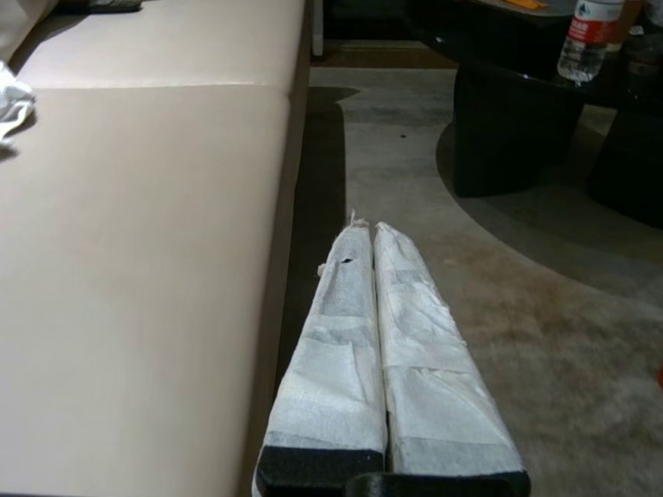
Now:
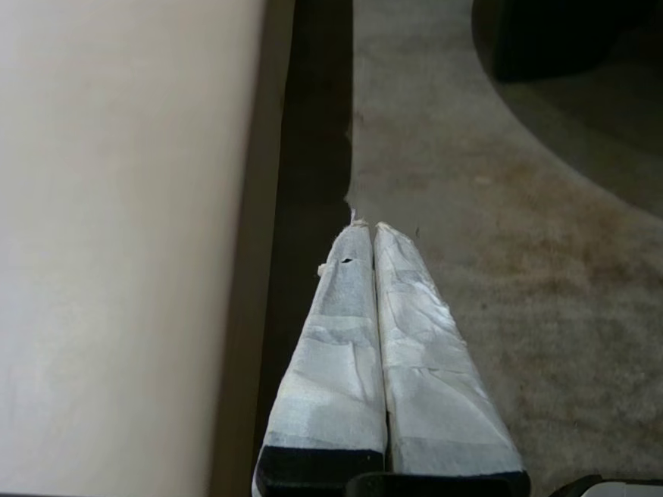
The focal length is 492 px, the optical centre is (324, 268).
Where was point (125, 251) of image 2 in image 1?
[209, 212]
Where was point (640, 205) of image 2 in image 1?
[577, 279]
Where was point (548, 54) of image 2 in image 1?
[493, 175]
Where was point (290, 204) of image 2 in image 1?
[296, 277]
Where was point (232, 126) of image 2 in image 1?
[272, 163]
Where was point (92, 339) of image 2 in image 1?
[190, 249]
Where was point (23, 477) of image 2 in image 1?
[151, 306]
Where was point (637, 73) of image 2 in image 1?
[565, 192]
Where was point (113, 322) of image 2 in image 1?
[203, 242]
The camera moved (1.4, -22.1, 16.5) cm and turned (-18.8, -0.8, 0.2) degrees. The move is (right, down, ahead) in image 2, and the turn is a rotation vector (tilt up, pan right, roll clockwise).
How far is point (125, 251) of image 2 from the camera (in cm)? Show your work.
Match in image 1: (209, 212)
Lens distortion: small
Corrected for the turn = (209, 212) rotated by (18.8, 0.8, -0.2) degrees = (205, 36)
Shift in y = 36 - 251 = -215 px
Pixels from centre = 36 - 268 = -232 px
Depth = (focal length * move down - pixels from centre * move ahead) / shift = (492 * (-22.1) - (-232) * 16.5) / (-215) = (-10873.2 - (-3828)) / (-215) = -7045.2 / (-215) = 32.8 cm
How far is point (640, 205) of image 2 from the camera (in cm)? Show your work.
Match in image 1: (577, 279)
Lens distortion: small
Corrected for the turn = (577, 279) rotated by (18.8, 0.8, -0.2) degrees = (598, 111)
Shift in y = 111 - 205 = -94 px
Pixels from centre = 111 - 268 = -157 px
Depth = (focal length * move down - pixels from centre * move ahead) / shift = (492 * (-22.1) - (-157) * 16.5) / (-94) = (-10873.2 - (-2590.5)) / (-94) = -8282.7 / (-94) = 88.1 cm
